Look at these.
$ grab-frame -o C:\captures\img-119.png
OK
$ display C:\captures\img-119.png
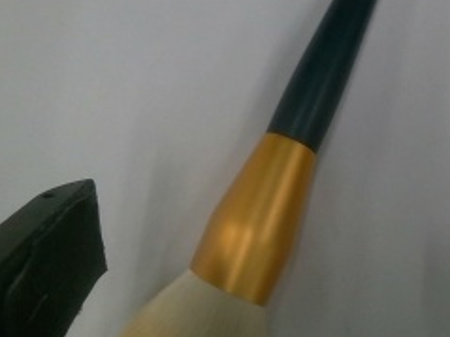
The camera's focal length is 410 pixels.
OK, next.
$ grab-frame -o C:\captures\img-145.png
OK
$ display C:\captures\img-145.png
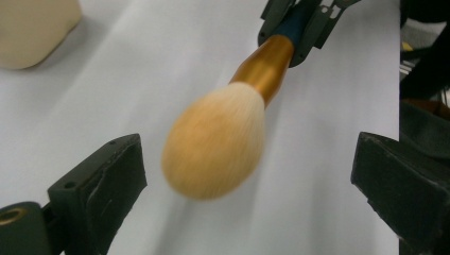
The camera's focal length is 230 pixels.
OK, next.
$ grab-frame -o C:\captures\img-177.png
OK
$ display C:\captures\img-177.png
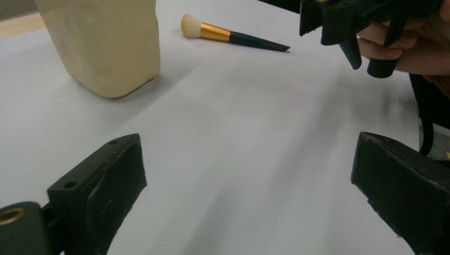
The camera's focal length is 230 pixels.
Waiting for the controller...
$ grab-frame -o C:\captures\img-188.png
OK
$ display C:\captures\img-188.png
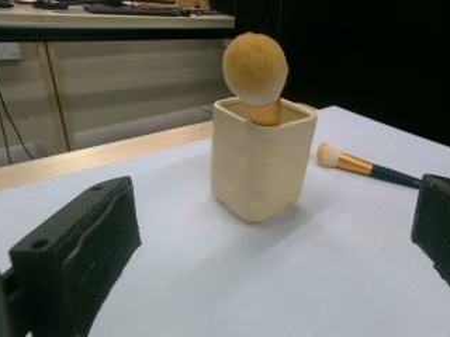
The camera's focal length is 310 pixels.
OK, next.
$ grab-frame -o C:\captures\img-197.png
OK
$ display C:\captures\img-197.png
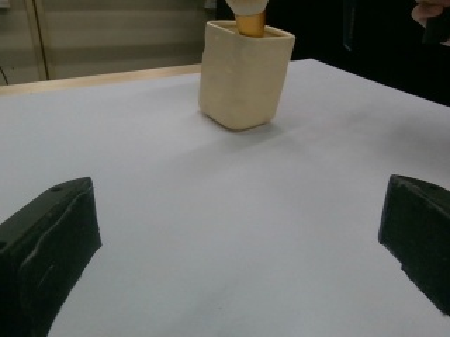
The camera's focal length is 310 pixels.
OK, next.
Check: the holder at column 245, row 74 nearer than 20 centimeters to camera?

No.

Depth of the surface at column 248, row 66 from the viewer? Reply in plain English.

The depth of the surface at column 248, row 66 is 31.7 centimeters.

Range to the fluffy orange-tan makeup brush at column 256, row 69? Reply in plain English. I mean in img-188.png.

The camera is separated from the fluffy orange-tan makeup brush at column 256, row 69 by 20.4 centimeters.

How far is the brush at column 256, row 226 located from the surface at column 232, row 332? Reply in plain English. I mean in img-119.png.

The distance from the brush at column 256, row 226 to the surface at column 232, row 332 is 2.7 centimeters.

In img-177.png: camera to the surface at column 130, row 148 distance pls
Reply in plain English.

The camera is separated from the surface at column 130, row 148 by 8.2 centimeters.

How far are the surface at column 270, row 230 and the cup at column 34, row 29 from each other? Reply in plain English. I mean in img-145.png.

The real-world distance between the surface at column 270, row 230 and the cup at column 34, row 29 is approximately 21.4 centimeters.

